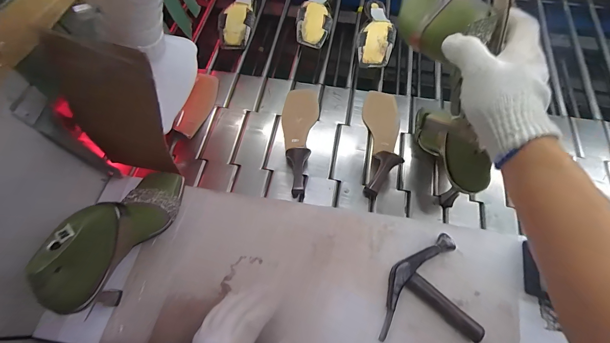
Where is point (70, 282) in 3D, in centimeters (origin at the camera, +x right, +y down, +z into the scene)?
(-25.2, 12.0, 32.6)

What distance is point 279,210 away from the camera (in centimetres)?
48.8

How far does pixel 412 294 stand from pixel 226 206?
304mm

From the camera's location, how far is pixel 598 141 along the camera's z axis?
1.981ft

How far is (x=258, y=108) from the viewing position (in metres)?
0.642

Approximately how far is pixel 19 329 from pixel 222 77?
53.9cm

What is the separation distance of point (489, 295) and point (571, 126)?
1.402ft

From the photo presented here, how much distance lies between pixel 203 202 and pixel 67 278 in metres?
0.197

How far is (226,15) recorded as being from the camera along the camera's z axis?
696 millimetres

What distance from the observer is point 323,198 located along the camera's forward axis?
1.816ft

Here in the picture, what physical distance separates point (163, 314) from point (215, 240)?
0.390 ft

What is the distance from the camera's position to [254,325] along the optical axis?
35.3 cm

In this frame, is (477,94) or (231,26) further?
(231,26)

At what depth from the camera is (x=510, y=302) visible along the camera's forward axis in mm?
420

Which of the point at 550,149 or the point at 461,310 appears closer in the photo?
the point at 550,149

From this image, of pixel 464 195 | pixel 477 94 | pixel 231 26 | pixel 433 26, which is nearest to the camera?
pixel 477 94

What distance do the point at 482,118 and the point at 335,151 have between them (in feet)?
1.034

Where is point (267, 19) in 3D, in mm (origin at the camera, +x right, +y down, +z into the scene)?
(-121, -491, 978)

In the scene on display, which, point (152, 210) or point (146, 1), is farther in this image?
point (152, 210)

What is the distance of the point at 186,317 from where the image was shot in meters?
0.416

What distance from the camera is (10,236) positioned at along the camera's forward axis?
1.210 feet

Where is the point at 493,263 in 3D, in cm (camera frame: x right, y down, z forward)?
(28.8, 14.0, 46.4)

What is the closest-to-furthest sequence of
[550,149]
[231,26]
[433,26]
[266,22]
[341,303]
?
[550,149] < [433,26] < [341,303] < [231,26] < [266,22]
